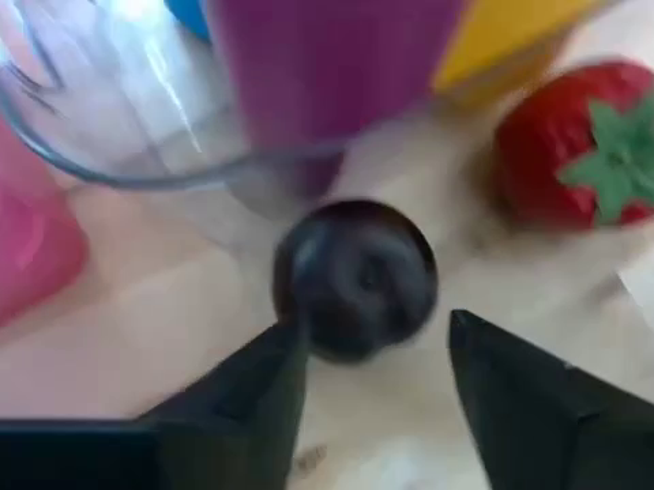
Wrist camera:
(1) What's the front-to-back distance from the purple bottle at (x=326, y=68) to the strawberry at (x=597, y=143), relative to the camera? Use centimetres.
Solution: 3 centimeters
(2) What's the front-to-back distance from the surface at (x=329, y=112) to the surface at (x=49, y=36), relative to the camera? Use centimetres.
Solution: 8 centimeters
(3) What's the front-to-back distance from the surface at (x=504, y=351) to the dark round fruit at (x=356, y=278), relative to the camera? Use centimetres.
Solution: 5 centimeters
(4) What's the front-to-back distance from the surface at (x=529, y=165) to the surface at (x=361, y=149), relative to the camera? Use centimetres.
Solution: 4 centimeters
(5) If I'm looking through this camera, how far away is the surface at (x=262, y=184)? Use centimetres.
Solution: 19 centimeters
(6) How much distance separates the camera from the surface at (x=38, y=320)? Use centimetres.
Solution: 18 centimeters
